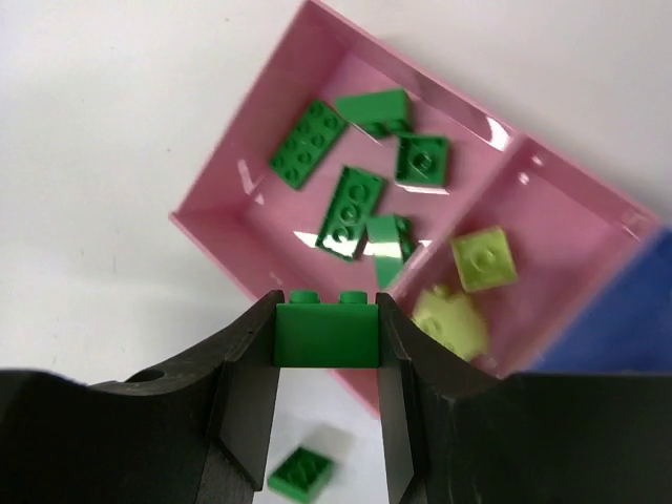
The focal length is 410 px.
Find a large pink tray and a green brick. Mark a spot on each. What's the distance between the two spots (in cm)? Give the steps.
Large pink tray: pixel (572, 230), depth ≈ 25.2 cm
Green brick: pixel (318, 335), depth ≈ 12.3 cm
Gap in the image plane ≈ 15.3 cm
Depth gap = 25.2 - 12.3 = 12.9 cm
Distance = √(gap in the image plane² + depth gap²) = √(15.3² + 12.9²) = 20.0 cm
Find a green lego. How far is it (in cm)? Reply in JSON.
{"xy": [320, 126], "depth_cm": 30.2}
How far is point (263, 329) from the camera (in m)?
0.110
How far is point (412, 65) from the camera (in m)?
0.220
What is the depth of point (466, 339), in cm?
23.0
